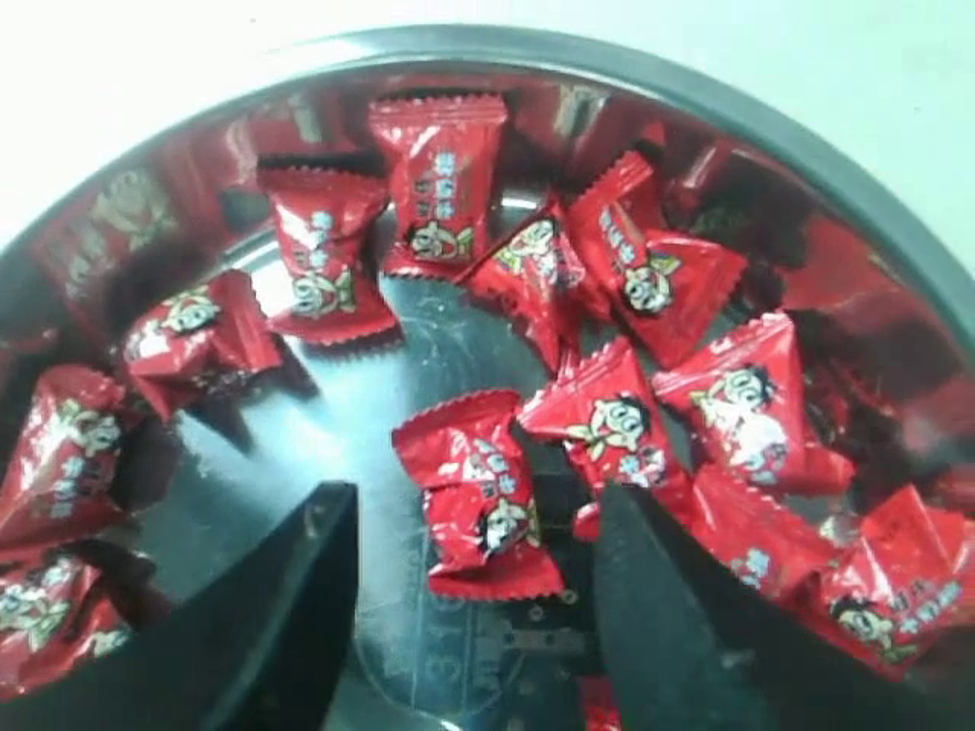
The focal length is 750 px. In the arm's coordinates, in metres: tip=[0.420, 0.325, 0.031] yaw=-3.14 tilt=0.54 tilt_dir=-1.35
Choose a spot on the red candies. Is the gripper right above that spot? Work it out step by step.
Red candies: at (477, 491)
Going straight down, the gripper lands at: (499, 518)
Gap right in the picture: about -0.004 m
Gap up in the picture: about 0.005 m
Picture right, in the arm's axes = (cos(yaw), sin(yaw)) = (cos(-3.14), sin(-3.14)) = (-1.000, -0.002)
Picture up, in the arm's axes = (-sin(yaw), cos(yaw)) = (0.002, -1.000)
Move = gap right * picture right + gap up * picture up = -0.004 * (-1.000, -0.002) + 0.005 * (0.002, -1.000) = (0.004, -0.005) m
New position = tip + move = (0.420, 0.325) + (0.004, -0.005) = (0.424, 0.320) m
Length of the move = sqrt(0.004^2 + (-0.005)^2) = 0.006 m
Lined up (within 0.02 m)? 0.006 < 0.02, so yes
